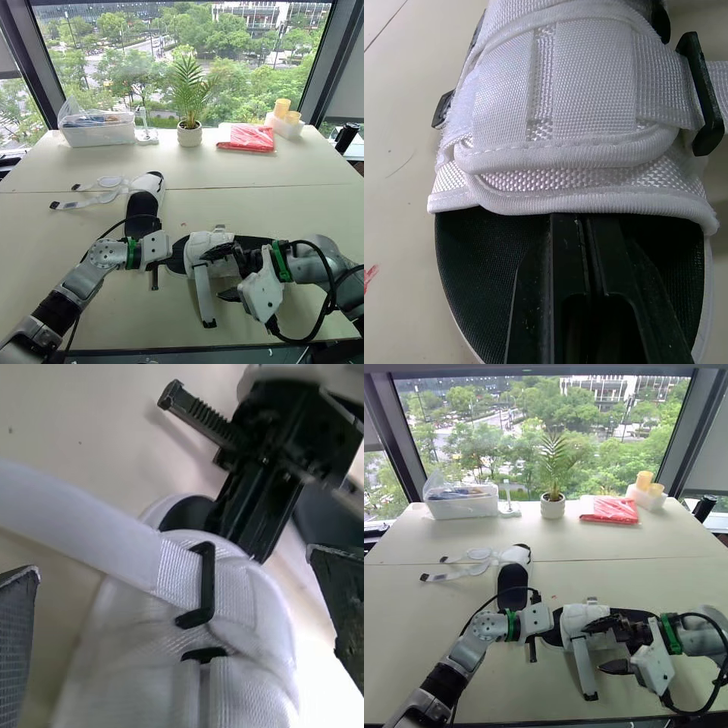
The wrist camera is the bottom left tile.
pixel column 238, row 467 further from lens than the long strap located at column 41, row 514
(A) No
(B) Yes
B
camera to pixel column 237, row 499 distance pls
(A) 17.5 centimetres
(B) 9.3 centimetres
A
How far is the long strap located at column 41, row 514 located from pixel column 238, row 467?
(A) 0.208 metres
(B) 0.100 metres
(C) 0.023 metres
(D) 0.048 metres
B
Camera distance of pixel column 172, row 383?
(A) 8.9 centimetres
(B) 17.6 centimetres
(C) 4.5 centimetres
B
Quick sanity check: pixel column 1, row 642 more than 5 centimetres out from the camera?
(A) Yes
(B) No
A
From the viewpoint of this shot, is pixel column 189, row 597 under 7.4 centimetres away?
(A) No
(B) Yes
A
